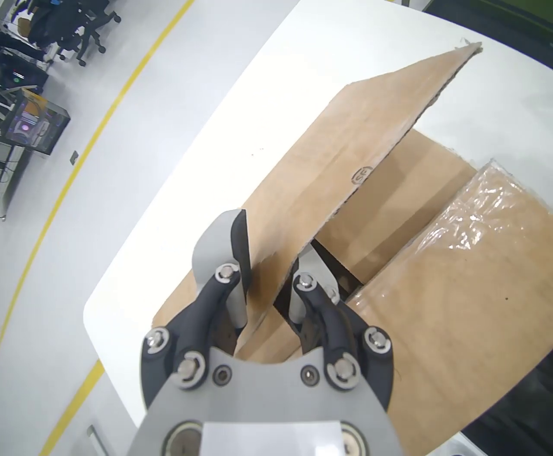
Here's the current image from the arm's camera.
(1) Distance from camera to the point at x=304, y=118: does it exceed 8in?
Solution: yep
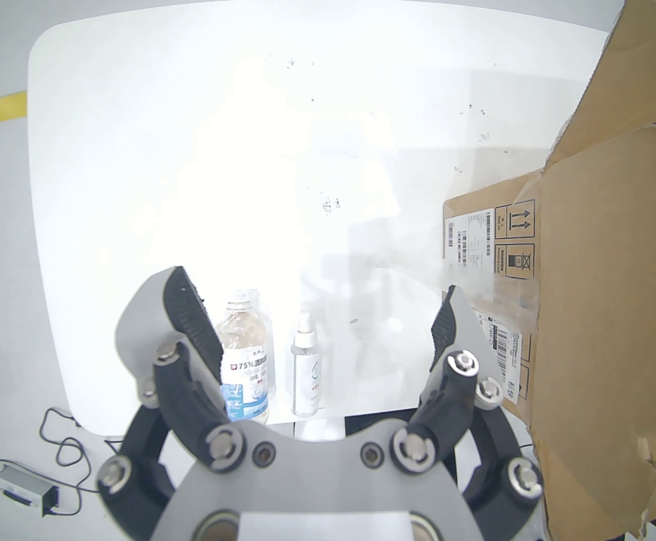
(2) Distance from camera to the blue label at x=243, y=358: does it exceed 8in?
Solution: yep
